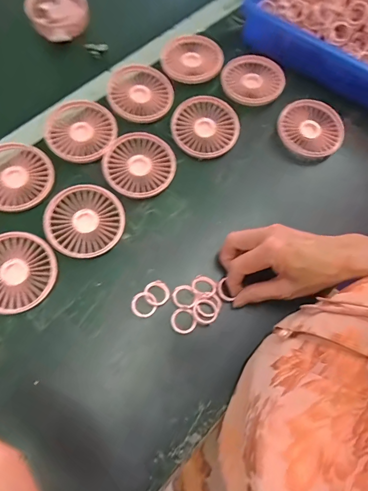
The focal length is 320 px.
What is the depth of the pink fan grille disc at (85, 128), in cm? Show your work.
Endpoints: (44, 131), (117, 131)
Physical size: about 9.6 cm
Size in pixels = 117 - 44 = 73 px
Distance from the camera = focal length * physical size / size in pixels = 320 * 9.6 / 73 = 42.1 cm
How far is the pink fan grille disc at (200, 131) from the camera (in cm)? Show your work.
Endpoints: (170, 127), (240, 127)
Physical size: about 9.4 cm
Size in pixels = 240 - 170 = 70 px
Distance from the camera = focal length * physical size / size in pixels = 320 * 9.4 / 70 = 43.0 cm
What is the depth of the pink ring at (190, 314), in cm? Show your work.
Endpoints: (184, 307), (184, 334)
Physical size: about 3.0 cm
Size in pixels = 334 - 307 = 27 px
Distance from the camera = focal length * physical size / size in pixels = 320 * 3.0 / 27 = 35.6 cm
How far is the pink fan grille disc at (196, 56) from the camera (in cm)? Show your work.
Endpoints: (160, 59), (224, 59)
Physical size: about 9.3 cm
Size in pixels = 224 - 160 = 64 px
Distance from the camera = focal length * physical size / size in pixels = 320 * 9.3 / 64 = 46.5 cm
